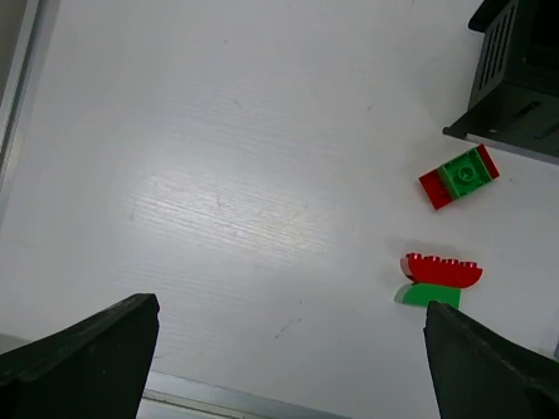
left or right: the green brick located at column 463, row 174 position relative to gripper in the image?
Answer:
right
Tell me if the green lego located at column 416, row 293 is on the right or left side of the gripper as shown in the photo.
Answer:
right
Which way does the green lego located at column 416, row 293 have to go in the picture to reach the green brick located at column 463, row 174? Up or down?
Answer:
up
